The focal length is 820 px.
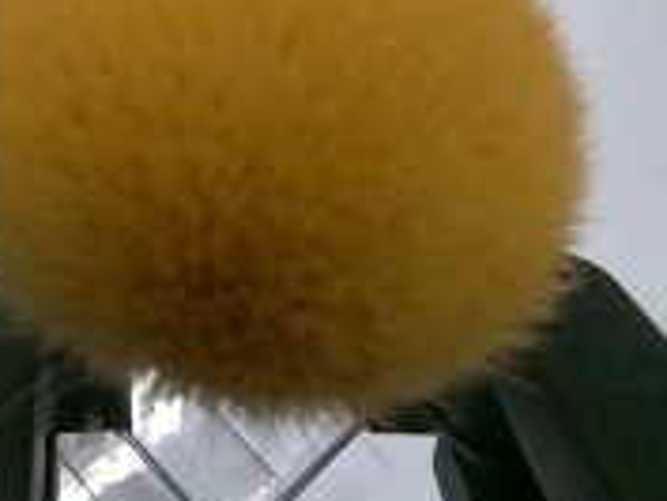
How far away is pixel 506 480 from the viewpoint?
0.259 ft

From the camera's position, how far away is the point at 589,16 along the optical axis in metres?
0.361

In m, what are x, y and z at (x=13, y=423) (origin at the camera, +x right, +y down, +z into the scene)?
(-0.025, 0.014, 0.062)

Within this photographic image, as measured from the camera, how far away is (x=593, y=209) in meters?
0.311

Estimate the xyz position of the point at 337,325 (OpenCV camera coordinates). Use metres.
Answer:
(0.000, 0.005, 0.056)

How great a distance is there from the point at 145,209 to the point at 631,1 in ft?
1.184

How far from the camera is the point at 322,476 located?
0.781 ft

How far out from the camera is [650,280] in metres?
0.302

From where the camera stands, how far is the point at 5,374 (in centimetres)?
6.7

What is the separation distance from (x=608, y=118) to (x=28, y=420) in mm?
306

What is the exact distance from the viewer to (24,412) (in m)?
0.063

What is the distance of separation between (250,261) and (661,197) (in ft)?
0.962

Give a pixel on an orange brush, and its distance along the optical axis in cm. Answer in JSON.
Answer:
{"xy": [246, 122], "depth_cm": 5.4}

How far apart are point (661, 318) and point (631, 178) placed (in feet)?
0.182

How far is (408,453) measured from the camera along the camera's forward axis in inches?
9.78
